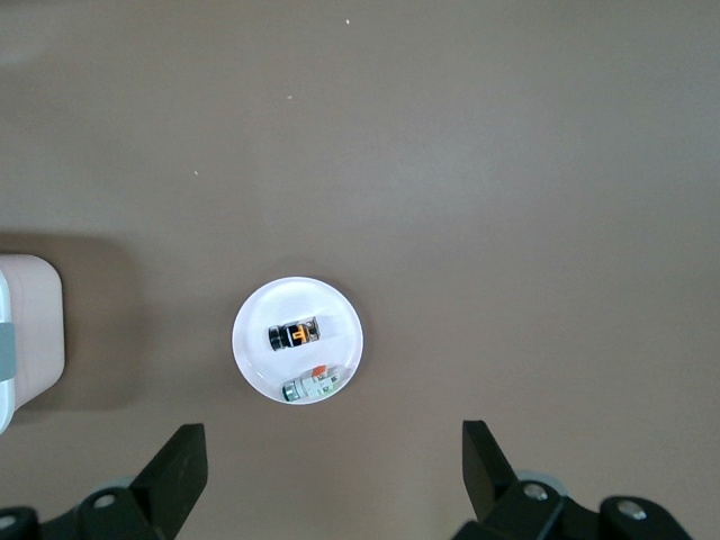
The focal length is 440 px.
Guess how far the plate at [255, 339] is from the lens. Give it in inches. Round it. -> 25 in.
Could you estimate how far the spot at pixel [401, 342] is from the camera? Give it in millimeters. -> 633 mm.
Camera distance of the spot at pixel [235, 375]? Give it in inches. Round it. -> 25 in.
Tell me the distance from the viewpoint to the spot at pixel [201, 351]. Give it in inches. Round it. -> 25 in.
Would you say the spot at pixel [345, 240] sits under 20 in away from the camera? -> No.
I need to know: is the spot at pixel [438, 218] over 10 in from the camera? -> Yes.
